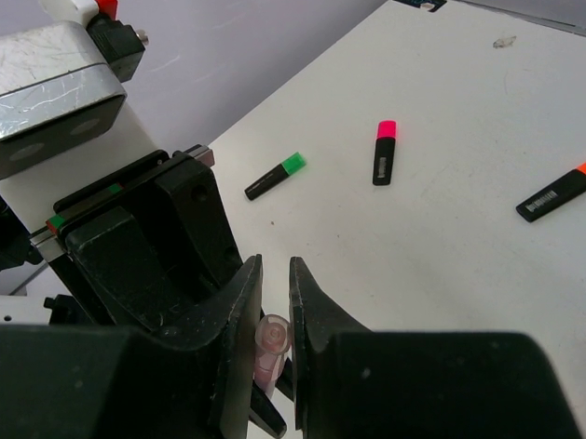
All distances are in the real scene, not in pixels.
[request] What's the spatial distance between point <190, 13> and point <448, 216>?
[reply] 50.4 cm
[request] Which object has the greater depth, point <272, 420> or point <448, 216>?
[reply] point <448, 216>
[request] How far do you reckon point <413, 116> is from point <291, 236>?
[reply] 25.3 cm
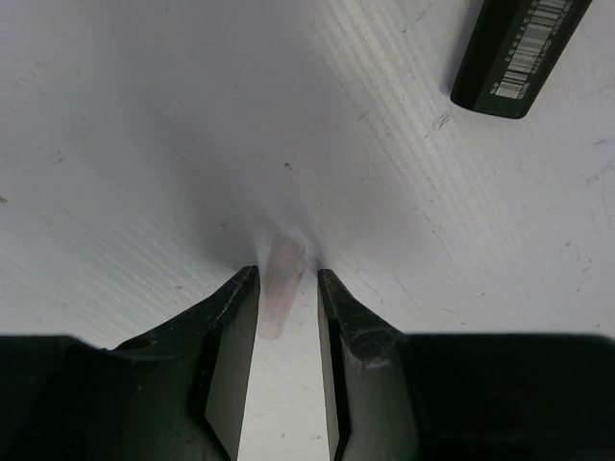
[request] What's the spatial distance between point <184, 167> and point <352, 162>?
[reply] 5.6 cm
[request] Which object has the greater depth, point <184, 167> or point <382, 339>?
[reply] point <184, 167>
[request] How far do you reckon point <400, 81> is from point <159, 348>?
[reply] 9.8 cm
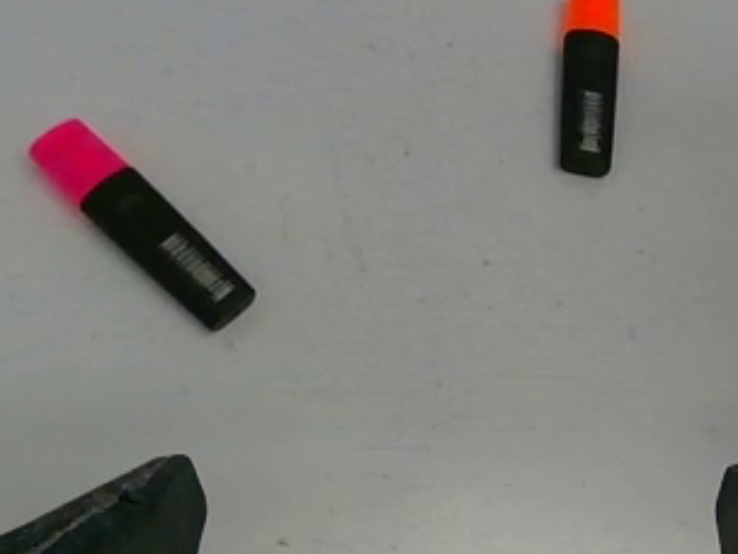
[request] What's the spatial distance between point <498, 159> and point <251, 261>?
[reply] 12.2 cm
[request] Which object has the greater depth, point <498, 159> or point <396, 416>?
[reply] point <498, 159>
[request] How far do you reckon point <447, 110> is from point <396, 416>?
[reply] 15.3 cm
